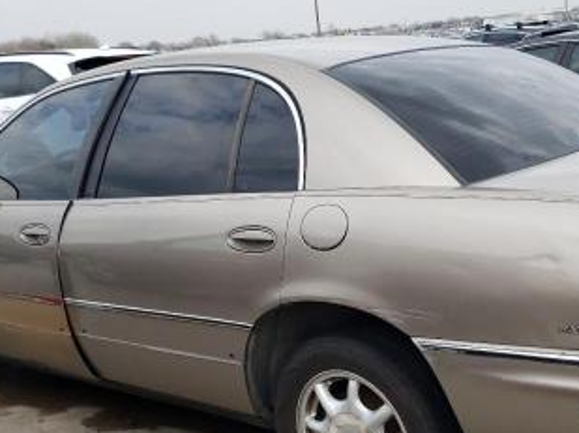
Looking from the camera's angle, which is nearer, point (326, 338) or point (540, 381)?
point (540, 381)

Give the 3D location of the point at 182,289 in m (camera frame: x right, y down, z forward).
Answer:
(-0.37, 0.25, 3.44)

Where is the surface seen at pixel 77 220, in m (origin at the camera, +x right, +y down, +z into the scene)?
(-0.81, 0.02, 3.89)

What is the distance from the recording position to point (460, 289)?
8.77ft

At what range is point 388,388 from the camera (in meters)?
2.89

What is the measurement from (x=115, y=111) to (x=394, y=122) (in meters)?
1.32

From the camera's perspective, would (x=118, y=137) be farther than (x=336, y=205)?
Yes

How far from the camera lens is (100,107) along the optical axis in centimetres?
401

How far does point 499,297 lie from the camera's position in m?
2.59

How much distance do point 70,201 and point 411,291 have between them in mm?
1711

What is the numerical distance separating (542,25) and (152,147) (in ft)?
75.4

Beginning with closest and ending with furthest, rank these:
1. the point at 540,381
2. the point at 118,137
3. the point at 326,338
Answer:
the point at 540,381
the point at 326,338
the point at 118,137

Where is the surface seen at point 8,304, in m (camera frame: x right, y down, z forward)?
(-1.19, 0.37, 4.28)

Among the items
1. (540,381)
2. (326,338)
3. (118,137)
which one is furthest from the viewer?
(118,137)

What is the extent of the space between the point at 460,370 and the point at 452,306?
0.59 ft

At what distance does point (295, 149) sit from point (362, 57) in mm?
523

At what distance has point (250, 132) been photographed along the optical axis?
3423mm

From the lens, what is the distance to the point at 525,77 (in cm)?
374

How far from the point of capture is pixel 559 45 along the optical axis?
22.3 feet

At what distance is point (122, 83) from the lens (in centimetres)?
400

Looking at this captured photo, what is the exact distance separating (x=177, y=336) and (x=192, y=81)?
93 cm

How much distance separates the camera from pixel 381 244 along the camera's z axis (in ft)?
9.35

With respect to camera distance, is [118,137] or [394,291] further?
[118,137]
